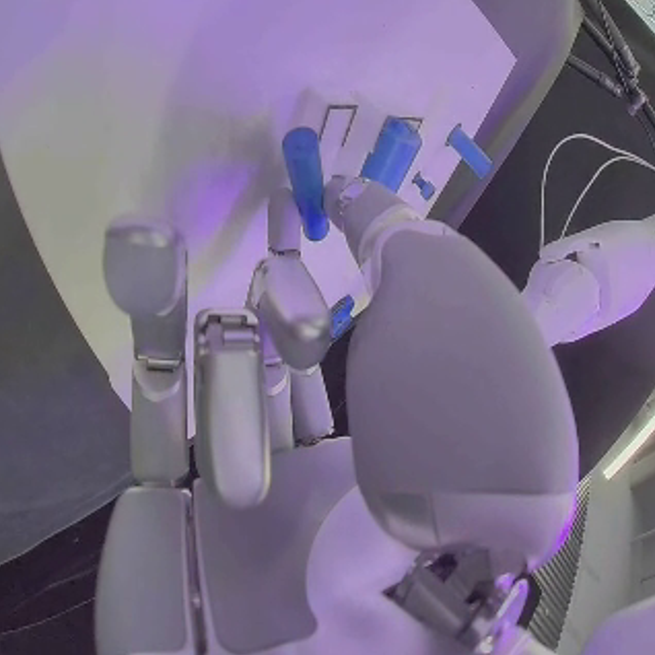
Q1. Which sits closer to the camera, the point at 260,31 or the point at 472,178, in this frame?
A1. the point at 260,31

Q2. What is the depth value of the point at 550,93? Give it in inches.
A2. 17 inches

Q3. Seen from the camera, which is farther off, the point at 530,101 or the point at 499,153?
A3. the point at 499,153

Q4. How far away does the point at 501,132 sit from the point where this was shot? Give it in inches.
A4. 15 inches

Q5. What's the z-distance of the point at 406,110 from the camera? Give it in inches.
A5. 6 inches

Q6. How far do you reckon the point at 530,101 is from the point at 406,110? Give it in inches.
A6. 19 inches

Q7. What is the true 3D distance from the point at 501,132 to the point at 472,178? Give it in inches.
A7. 3 inches

